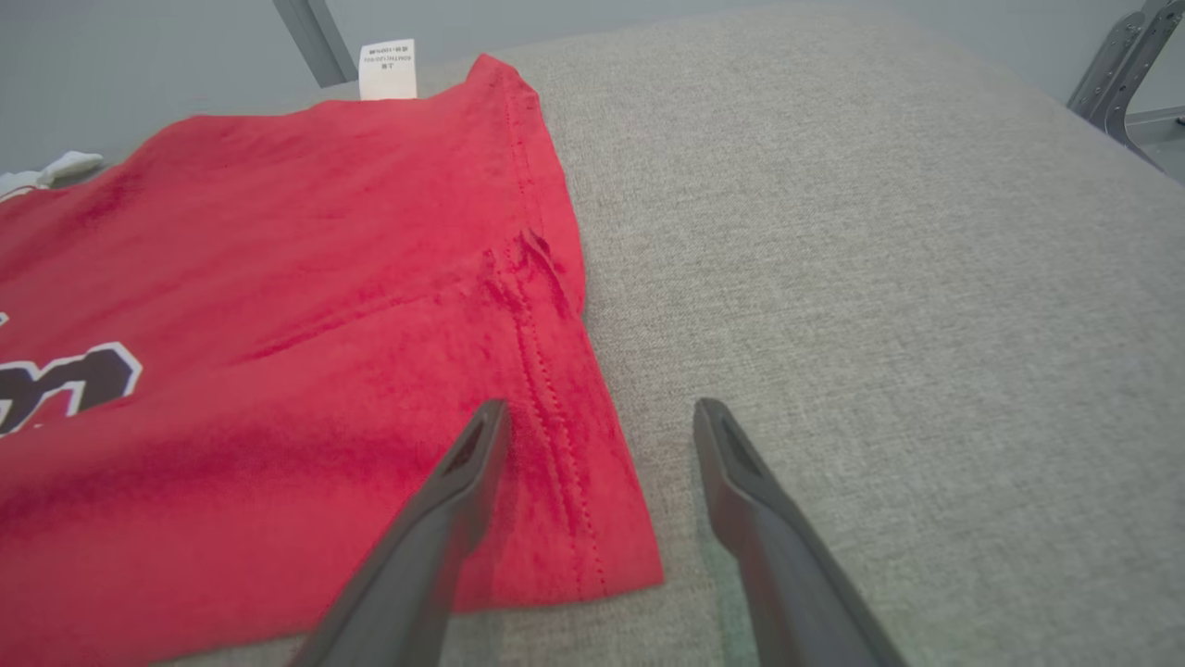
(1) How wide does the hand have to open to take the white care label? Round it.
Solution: approximately 3 cm
